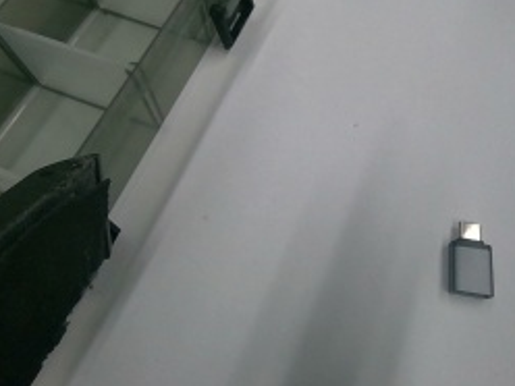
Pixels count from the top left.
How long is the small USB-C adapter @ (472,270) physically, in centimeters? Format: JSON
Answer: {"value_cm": 2.8}
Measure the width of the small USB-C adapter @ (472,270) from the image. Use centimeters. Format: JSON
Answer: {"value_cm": 1.5}
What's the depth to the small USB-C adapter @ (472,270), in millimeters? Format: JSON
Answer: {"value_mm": 162}
